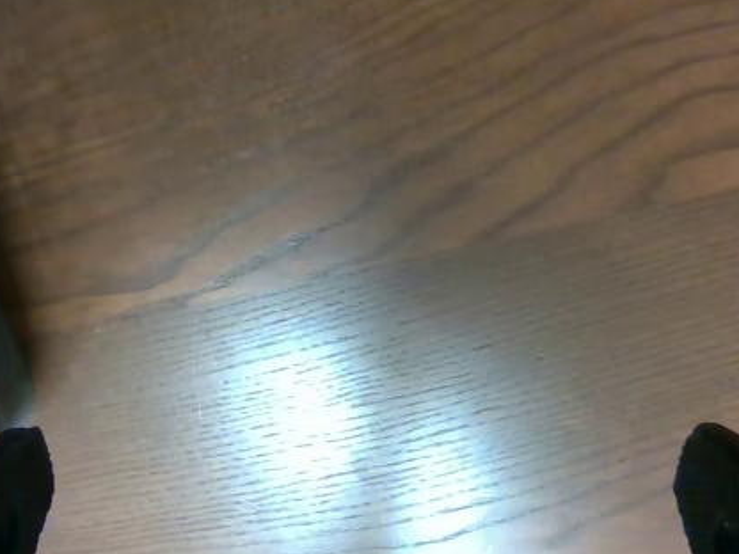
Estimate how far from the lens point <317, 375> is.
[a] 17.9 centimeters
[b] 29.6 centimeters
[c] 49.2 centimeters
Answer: [b]
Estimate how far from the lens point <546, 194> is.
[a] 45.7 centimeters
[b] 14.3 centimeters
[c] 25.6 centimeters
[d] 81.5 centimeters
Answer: [c]
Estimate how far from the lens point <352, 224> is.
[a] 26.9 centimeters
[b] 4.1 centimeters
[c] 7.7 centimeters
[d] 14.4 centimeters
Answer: [a]
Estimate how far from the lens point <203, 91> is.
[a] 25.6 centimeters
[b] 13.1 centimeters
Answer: [a]
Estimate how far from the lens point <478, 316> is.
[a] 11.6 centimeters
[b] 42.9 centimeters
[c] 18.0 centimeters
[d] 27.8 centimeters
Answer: [d]
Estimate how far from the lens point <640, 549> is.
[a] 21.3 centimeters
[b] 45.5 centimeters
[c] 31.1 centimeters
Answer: [c]
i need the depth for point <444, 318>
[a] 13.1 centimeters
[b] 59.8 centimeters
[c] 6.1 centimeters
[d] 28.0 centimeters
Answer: [d]
